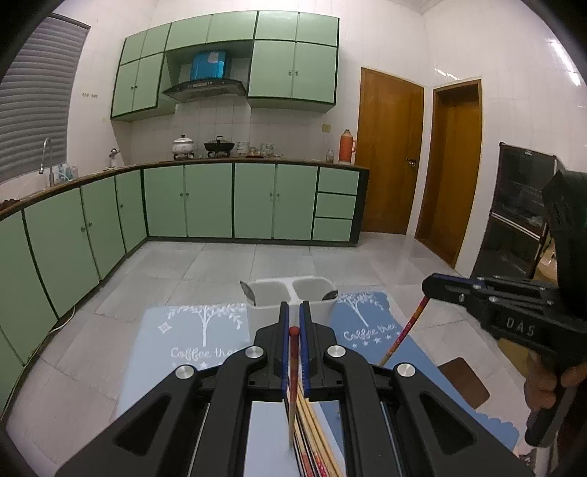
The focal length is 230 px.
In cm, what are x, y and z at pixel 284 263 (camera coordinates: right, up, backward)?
(-7.4, -10.7, -178.2)

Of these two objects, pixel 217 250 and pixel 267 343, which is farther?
pixel 217 250

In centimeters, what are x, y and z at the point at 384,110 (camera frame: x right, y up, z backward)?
(104.6, 160.6, -207.7)

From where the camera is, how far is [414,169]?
2400 millimetres

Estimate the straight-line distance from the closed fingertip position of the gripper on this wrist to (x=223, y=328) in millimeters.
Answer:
343

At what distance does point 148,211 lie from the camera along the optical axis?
1.856 meters

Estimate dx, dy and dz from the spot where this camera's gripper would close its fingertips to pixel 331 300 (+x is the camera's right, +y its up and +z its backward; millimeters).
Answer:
(61, -46, -215)

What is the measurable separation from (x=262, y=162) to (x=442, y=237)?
218.3 centimetres

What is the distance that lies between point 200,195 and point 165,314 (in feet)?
5.419

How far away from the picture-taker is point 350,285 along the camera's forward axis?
155.0 cm

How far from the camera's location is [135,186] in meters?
1.619

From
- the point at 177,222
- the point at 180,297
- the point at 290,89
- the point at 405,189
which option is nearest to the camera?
the point at 180,297

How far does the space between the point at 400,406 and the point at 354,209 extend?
6.778 feet

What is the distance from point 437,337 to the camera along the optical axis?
1.054 metres

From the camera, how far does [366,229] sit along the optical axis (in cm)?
268.8

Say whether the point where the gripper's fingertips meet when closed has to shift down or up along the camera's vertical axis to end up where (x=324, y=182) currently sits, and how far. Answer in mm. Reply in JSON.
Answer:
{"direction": "up", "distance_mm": 620}

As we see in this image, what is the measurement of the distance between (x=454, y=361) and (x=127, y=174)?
2456 millimetres

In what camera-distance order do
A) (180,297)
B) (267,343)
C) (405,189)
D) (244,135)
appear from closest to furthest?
(267,343) < (180,297) < (244,135) < (405,189)

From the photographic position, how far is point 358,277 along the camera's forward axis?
1651 millimetres

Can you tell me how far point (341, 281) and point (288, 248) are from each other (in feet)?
2.140

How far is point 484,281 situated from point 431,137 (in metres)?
2.829

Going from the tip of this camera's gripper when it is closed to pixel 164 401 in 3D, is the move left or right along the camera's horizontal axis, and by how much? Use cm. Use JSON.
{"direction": "left", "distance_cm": 3.8}

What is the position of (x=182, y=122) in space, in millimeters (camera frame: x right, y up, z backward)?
(-1232, 1409, -1977)

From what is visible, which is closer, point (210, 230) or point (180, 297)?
point (180, 297)

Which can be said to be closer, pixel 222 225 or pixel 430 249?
pixel 222 225

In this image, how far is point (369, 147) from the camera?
2.267 m

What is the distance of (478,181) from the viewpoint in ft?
4.916
